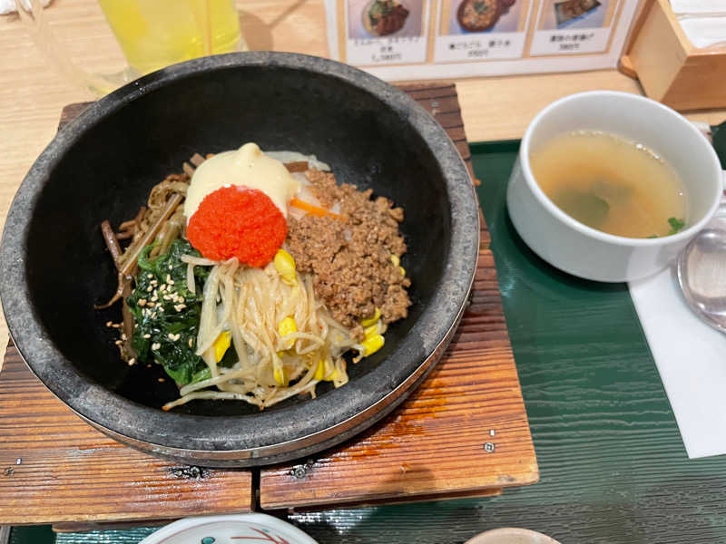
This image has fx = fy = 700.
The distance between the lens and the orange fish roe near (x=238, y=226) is 26.6cm.
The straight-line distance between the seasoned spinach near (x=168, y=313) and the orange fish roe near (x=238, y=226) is 4.4cm.
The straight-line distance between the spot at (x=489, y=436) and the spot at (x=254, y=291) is 10.6cm.
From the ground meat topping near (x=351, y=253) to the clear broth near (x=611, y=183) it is 12.9cm.
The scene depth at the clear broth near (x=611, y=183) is 31.8cm.
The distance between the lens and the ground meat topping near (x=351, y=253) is 27.8cm.
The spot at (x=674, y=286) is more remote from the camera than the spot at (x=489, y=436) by 6.3cm.
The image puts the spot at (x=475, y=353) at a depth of 27.6cm.
